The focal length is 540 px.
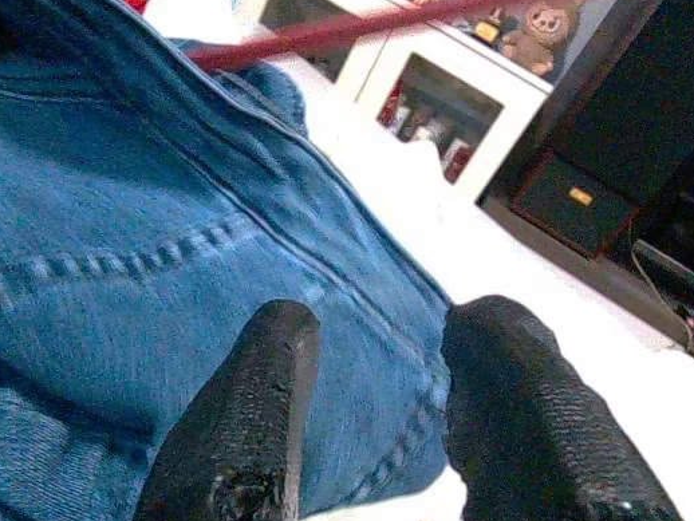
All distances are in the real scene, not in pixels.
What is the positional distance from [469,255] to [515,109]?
75.0cm

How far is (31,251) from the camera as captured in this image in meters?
0.127

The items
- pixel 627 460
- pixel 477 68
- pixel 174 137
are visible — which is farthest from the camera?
pixel 477 68

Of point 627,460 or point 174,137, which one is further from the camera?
point 174,137

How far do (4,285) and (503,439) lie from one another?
4.39 inches

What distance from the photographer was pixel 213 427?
0.064 m

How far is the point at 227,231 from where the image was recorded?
0.167 meters

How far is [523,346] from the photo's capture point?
0.266 ft

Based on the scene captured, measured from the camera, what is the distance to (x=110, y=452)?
0.424 feet

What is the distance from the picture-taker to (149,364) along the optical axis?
0.131 meters

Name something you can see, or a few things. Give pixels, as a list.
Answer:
- denim hem [381,393]

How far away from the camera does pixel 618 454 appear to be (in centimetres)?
6.2

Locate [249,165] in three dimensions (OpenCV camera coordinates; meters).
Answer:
(-0.031, -0.031, 0.172)

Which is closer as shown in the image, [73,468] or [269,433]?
[269,433]

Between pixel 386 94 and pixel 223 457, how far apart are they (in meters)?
1.252

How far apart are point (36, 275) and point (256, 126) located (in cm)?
7.6

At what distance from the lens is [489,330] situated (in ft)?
0.293

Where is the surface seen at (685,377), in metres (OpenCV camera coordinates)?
(0.361, 0.125, 0.573)
